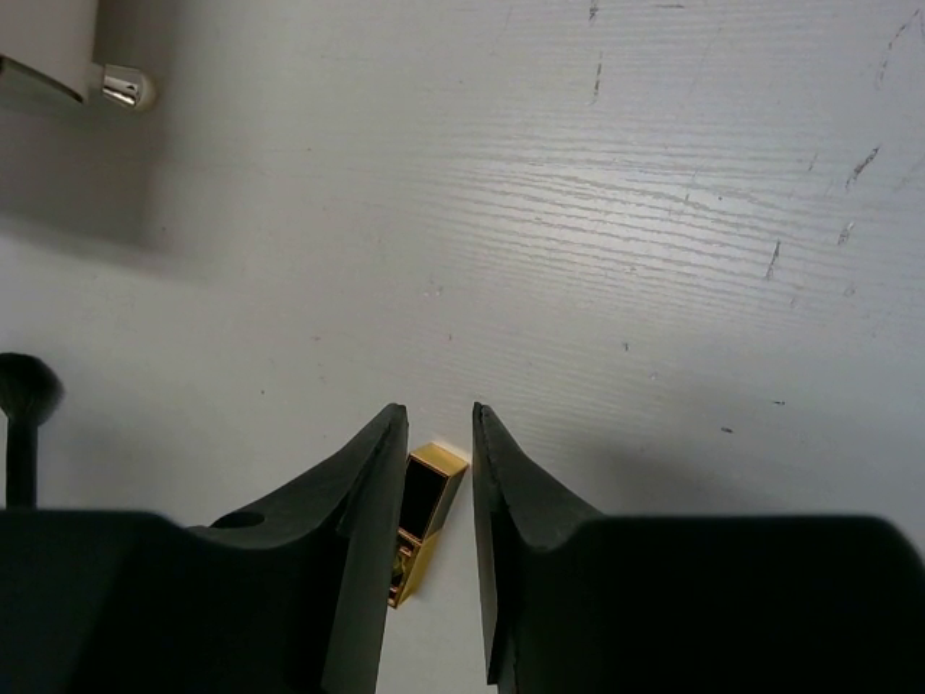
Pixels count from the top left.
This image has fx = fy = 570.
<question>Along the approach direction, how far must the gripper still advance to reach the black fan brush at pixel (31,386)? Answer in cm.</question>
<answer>13.9 centimetres.</answer>
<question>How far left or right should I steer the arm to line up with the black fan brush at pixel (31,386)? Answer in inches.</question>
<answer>11.3 inches left.</answer>
